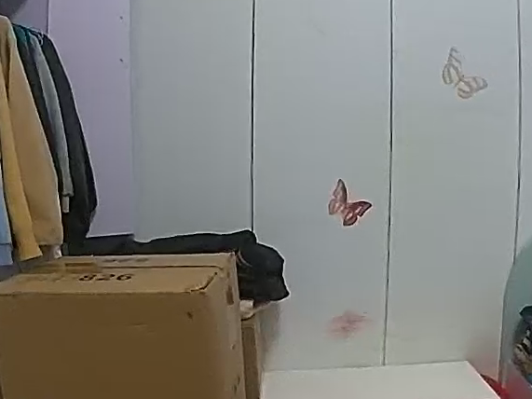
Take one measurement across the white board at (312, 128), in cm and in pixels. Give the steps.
Actual span ≈ 39.6 cm
Endpoints: (252, 128), (388, 130)
Span in pixels = √((388 - 252)² + (130 - 128)²) = 136 px
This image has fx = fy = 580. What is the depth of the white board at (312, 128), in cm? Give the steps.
Depth = focal length · actual span / span in pixels = 580 · 39.6 / 136 = 168.9 cm
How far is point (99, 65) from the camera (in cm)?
151.7
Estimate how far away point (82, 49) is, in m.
1.498
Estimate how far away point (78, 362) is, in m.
0.978
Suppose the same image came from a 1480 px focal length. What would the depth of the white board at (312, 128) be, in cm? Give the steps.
Depth = focal length · actual span / span in pixels = 1480 · 39.6 / 136 = 430.9 cm
